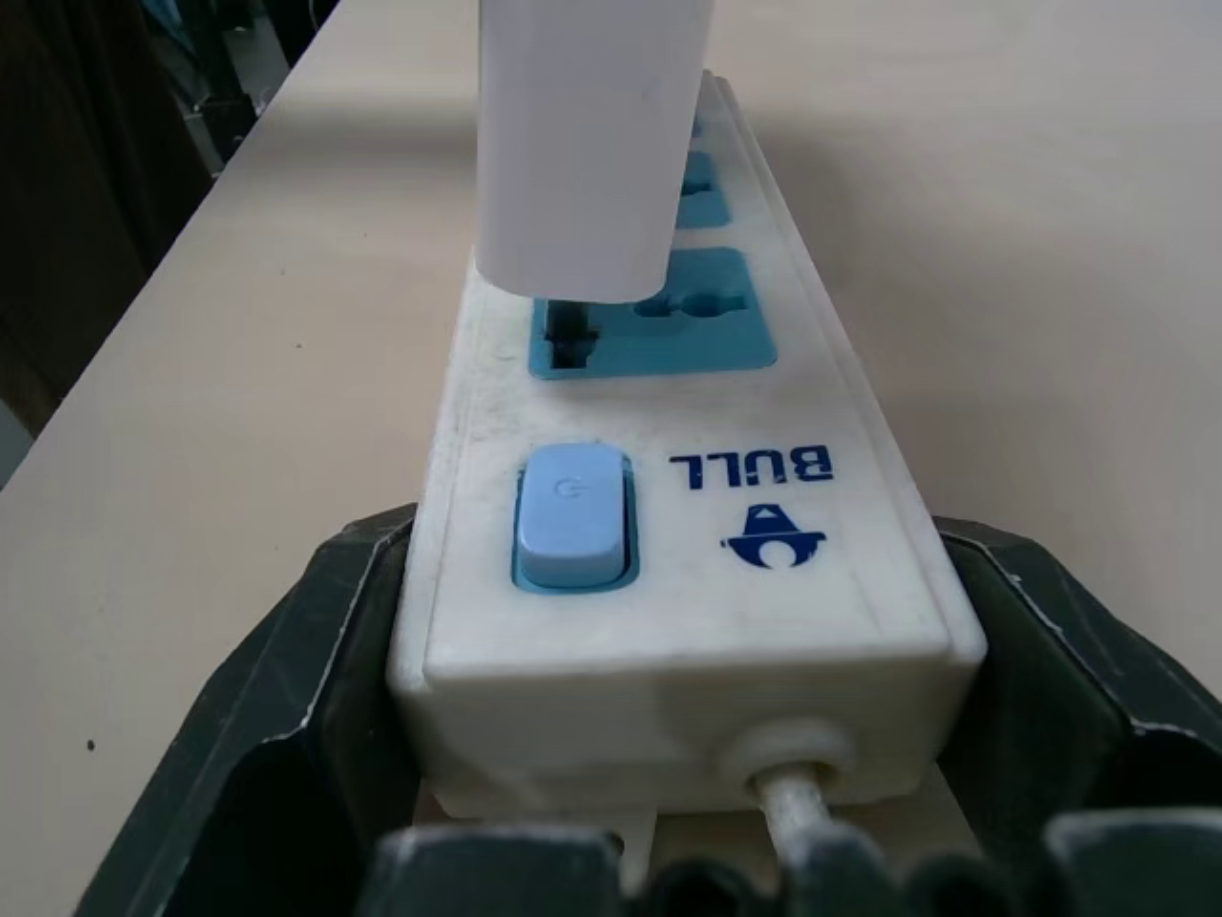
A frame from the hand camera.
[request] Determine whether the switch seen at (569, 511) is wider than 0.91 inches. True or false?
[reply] False.
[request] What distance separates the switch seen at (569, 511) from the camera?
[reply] 2.9 inches.
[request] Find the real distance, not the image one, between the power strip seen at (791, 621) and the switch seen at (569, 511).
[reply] 0.9 inches.
